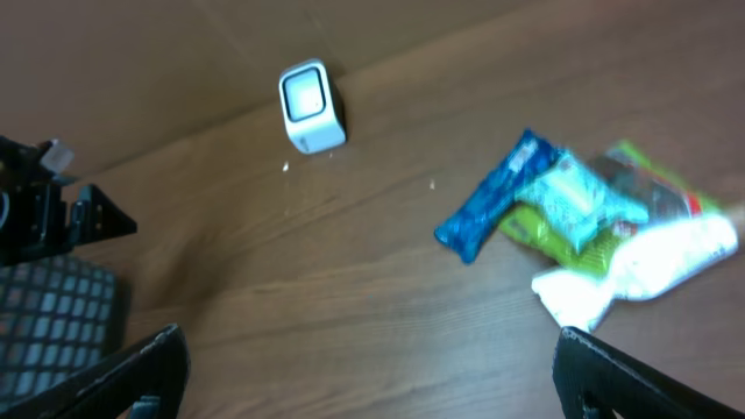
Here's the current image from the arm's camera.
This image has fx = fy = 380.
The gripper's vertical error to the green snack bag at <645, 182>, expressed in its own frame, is 6.9 centimeters down.
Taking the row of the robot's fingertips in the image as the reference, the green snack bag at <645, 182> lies above it.
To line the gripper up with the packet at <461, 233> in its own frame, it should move 11.4 centimeters right and 15.5 centimeters down.
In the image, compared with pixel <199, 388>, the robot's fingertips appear higher.
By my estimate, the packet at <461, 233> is 47.5 centimeters from the camera.
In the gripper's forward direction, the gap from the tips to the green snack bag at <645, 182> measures 30.4 centimeters.
